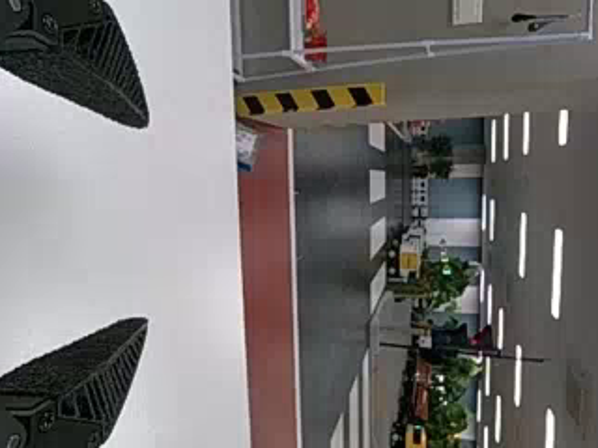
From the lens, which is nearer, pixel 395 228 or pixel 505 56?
pixel 505 56

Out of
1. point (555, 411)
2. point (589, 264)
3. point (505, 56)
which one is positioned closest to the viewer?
point (505, 56)

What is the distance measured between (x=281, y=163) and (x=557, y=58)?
5.910ft

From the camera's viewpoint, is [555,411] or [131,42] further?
[555,411]

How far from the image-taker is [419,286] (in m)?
8.579

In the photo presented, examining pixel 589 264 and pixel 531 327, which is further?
pixel 531 327

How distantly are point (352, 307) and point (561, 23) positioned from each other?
13.807 feet

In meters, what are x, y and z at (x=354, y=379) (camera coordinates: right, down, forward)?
(0.738, 2.088, 5.401)

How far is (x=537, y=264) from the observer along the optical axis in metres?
6.748

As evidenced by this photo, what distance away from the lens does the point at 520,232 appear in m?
7.970

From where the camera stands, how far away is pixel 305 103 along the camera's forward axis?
2.041m

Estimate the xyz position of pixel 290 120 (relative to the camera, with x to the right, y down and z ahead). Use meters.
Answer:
(-0.052, -0.644, 2.511)

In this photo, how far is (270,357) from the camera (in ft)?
9.154

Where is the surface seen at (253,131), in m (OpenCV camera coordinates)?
(-0.232, -0.470, 2.057)

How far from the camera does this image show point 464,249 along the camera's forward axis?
1330.4cm

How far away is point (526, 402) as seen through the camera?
7326mm

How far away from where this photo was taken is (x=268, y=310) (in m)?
2.767

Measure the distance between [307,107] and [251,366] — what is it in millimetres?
1590

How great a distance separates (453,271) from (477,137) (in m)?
6.012

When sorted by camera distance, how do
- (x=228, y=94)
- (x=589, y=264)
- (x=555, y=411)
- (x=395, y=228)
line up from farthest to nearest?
(x=395, y=228), (x=555, y=411), (x=589, y=264), (x=228, y=94)

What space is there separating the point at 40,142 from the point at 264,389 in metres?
2.692

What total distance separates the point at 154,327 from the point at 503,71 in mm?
1840

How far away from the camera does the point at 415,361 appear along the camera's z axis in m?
12.932
